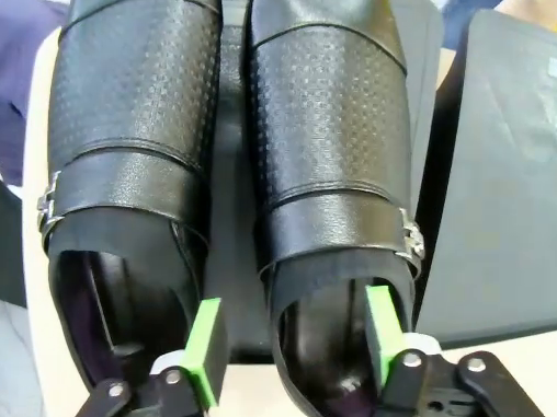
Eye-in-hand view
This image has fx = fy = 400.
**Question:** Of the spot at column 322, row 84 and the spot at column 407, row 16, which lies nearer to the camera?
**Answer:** The spot at column 322, row 84.

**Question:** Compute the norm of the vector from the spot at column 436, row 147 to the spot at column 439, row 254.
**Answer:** 3.0 in.

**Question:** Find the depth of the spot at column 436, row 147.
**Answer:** 10.3 in.

